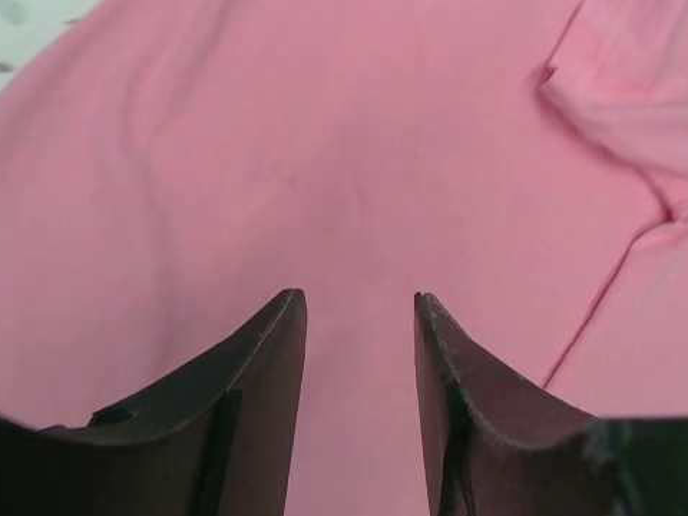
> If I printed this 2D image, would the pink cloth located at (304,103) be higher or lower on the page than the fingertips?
Higher
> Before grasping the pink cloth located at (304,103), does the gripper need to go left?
Yes
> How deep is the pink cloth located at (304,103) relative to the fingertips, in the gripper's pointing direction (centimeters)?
10.8 centimeters
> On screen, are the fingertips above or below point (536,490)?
Above
